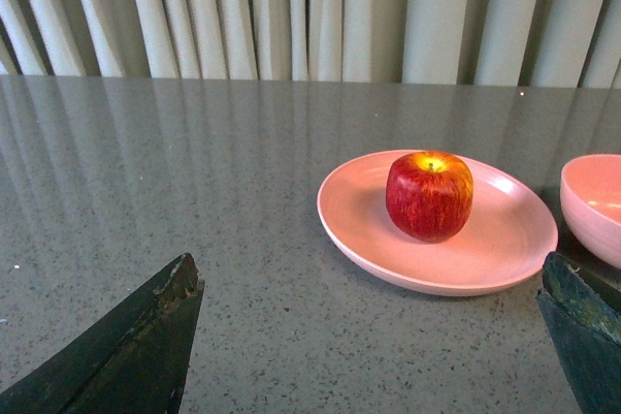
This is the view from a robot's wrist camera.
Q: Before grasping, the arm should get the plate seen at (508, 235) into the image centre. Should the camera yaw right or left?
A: Right.
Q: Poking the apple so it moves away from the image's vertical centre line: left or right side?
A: Left.
